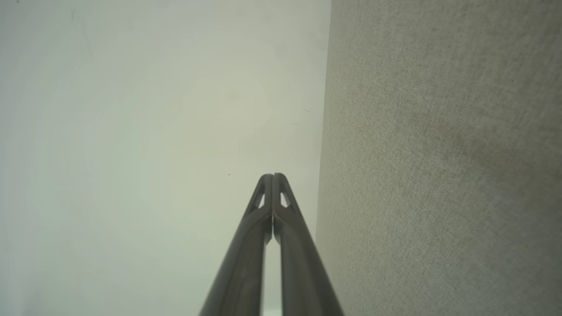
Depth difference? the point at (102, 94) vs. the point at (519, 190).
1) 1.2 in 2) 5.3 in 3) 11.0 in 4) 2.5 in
3
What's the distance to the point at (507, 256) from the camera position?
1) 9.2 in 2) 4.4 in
2
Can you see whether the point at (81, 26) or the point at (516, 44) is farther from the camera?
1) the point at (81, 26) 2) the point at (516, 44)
1
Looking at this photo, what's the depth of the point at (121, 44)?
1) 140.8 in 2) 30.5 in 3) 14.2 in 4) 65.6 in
3
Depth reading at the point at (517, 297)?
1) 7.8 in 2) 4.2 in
2
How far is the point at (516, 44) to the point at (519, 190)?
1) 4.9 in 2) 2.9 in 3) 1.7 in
2
